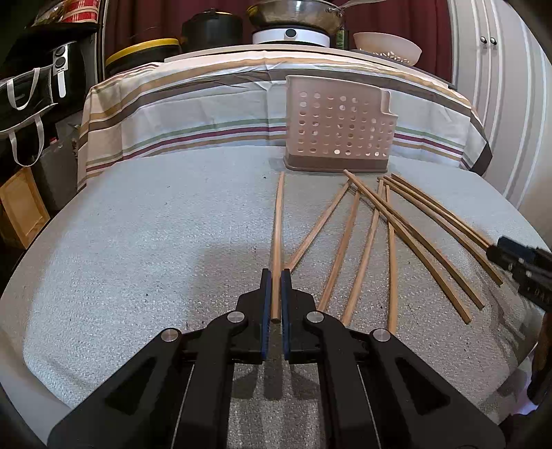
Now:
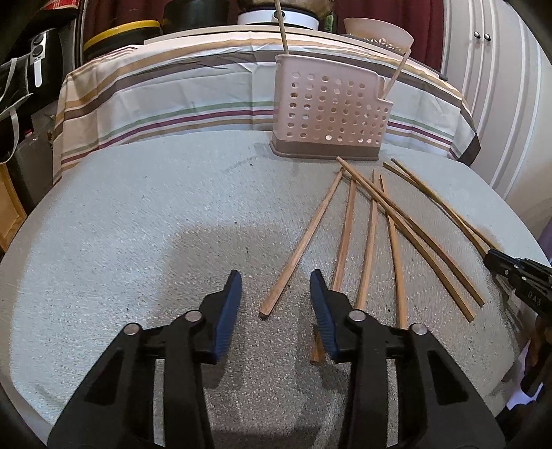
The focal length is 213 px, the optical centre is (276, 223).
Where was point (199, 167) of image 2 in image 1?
[217, 179]
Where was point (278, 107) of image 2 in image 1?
[289, 124]
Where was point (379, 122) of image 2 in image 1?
[385, 135]
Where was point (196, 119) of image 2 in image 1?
[216, 135]
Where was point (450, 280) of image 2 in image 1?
[447, 282]
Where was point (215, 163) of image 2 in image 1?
[232, 176]
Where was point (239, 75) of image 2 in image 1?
[255, 93]
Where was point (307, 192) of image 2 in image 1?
[313, 202]
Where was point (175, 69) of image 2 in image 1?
[194, 87]
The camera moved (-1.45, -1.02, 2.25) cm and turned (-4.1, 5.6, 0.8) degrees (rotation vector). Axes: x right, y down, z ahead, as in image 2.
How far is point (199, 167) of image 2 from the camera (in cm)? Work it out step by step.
Match in image 1: (217, 179)
Lens distortion: small
With the camera's turn undone = (217, 179) rotated by (4.1, -5.6, -0.8) degrees = (192, 162)
Disparity in x = 192 - 199 = -7 px, too small to triangulate
Depth ≈ 25.8 cm
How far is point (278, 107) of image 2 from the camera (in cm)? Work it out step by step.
Match in image 1: (289, 124)
Lens distortion: too large to triangulate
Depth ≈ 26.2 cm
